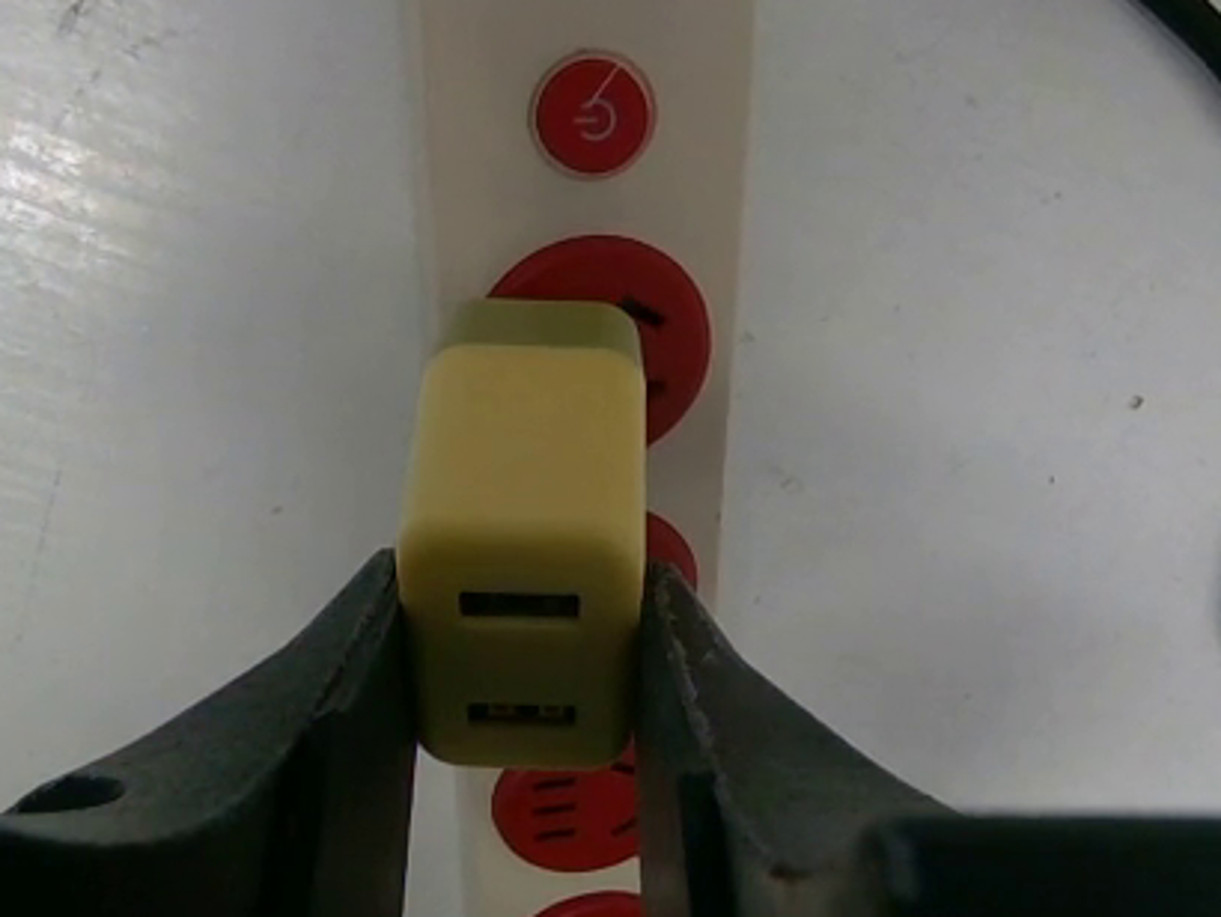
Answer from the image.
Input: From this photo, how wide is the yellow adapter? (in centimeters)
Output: From the image, the width of the yellow adapter is estimated at 3 centimetres.
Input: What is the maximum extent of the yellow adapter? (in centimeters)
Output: The estimate for the length of the yellow adapter is 6 centimetres.
